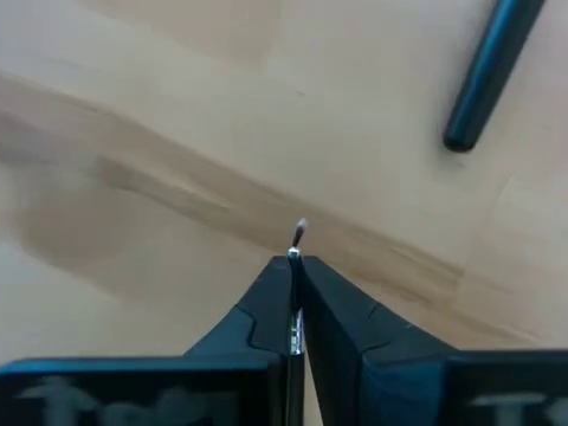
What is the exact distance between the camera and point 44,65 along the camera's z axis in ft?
0.436

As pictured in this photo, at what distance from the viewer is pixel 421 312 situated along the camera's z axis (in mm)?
124

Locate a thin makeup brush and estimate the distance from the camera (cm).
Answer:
(297,241), 12.4 cm

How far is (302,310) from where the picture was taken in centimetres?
9.7

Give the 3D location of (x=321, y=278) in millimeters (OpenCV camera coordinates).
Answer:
(9, 15, 90)

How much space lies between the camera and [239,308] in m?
0.072

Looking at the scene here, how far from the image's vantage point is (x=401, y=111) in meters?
0.121

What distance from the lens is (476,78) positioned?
0.114 metres

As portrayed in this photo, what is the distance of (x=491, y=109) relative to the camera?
115 mm

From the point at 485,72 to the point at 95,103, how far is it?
0.414ft

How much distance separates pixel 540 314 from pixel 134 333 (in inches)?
5.22

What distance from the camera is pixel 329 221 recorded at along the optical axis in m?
0.125

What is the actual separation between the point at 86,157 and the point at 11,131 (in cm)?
3.2

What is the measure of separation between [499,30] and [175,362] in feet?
0.407

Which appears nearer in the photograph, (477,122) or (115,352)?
(477,122)

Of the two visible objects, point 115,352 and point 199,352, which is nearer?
point 199,352

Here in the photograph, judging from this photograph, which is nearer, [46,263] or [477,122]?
[477,122]

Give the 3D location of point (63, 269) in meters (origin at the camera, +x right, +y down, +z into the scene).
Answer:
(-0.081, 0.021, 0.136)
